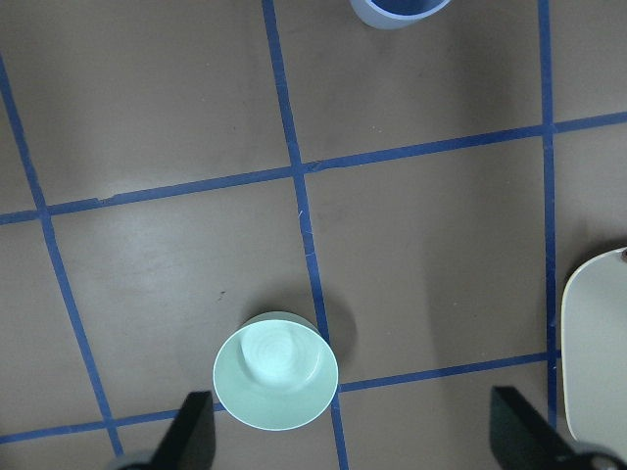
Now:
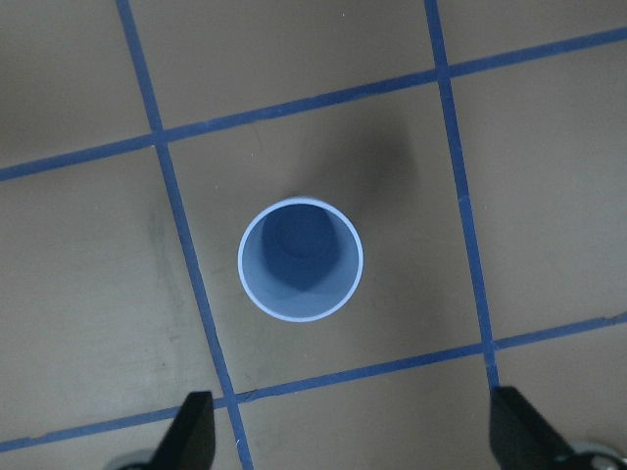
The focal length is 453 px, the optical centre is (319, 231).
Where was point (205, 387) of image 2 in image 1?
[273, 153]
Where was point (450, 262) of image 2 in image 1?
[522, 37]
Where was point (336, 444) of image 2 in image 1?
[394, 220]
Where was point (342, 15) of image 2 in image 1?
out of view
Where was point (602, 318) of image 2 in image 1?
out of view
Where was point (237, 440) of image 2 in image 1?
[300, 211]
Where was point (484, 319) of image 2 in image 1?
[548, 100]
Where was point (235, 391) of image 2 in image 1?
[302, 160]
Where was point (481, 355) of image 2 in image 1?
[541, 138]
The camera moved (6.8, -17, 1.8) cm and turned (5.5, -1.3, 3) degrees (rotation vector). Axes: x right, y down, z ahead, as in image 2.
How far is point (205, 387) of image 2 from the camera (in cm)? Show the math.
Same point in image 1: (273, 153)
Lens distortion: small
With the camera's turn undone = (273, 153) rotated by (-5.5, 1.3, -3) degrees = (281, 199)
Shift in y = 199 - 387 = -188 px
Pixels from centre = 199 - 231 = -32 px
Depth = (focal length * move down - pixels from centre * move ahead) / shift = (453 * (-17) - (-32) * 1.8) / (-188) = (-7701 - (-57.6)) / (-188) = -7643.4 / (-188) = 40.7 cm
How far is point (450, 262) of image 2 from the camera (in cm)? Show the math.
Same point in image 1: (522, 37)
Lens distortion: small
With the camera's turn undone = (522, 37) rotated by (-5.5, 1.3, -3) degrees = (518, 75)
Shift in y = 75 - 262 = -187 px
Pixels from centre = 75 - 231 = -156 px
Depth = (focal length * move down - pixels from centre * move ahead) / shift = (453 * (-17) - (-156) * 1.8) / (-187) = (-7701 - (-280.8)) / (-187) = -7420.2 / (-187) = 39.7 cm
